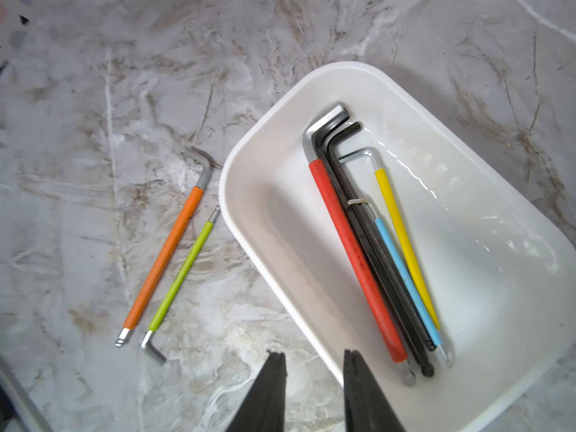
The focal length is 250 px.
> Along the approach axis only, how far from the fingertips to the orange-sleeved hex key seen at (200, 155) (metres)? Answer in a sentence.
I'd say 0.217 metres.
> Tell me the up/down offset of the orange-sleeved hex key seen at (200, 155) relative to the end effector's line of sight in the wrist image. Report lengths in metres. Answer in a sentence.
Moving 0.025 metres up aligns it.
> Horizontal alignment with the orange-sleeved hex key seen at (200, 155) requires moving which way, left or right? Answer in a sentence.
Pretty sure it's left.
